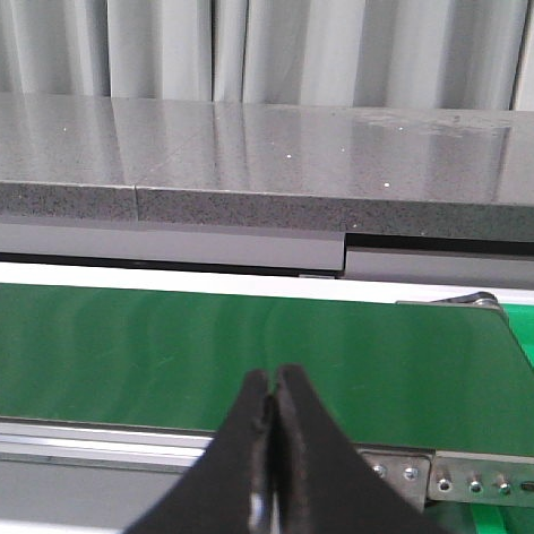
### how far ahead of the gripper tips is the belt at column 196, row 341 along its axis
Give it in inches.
8.7 inches

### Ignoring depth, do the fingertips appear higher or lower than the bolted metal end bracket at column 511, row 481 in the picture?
Higher

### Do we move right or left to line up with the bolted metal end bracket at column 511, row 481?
Right

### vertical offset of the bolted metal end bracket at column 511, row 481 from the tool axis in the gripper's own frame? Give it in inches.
5.0 inches down

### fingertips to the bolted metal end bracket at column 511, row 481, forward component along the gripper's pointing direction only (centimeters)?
12.0 centimeters

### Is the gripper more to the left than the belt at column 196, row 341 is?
Nope

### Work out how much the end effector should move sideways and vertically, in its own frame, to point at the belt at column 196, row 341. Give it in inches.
2.1 inches left / 4.2 inches down

